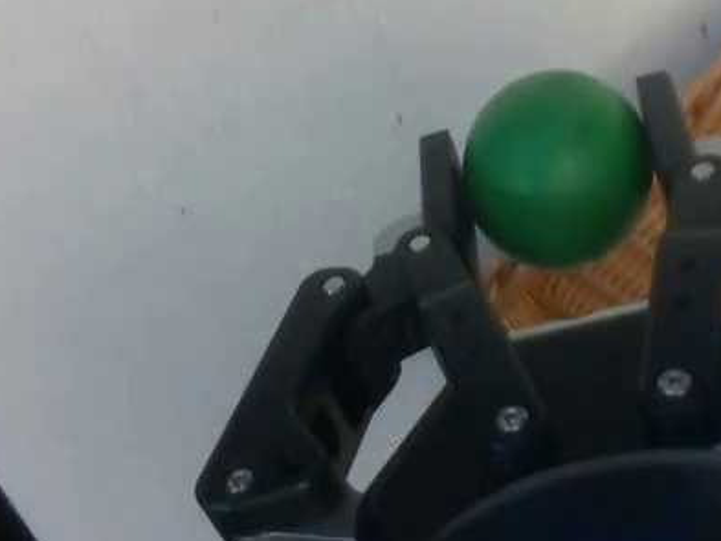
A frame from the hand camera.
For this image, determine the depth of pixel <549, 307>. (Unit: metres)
0.498 metres.
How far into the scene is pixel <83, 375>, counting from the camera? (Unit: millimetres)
591 millimetres.
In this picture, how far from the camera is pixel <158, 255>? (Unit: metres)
0.537 metres.
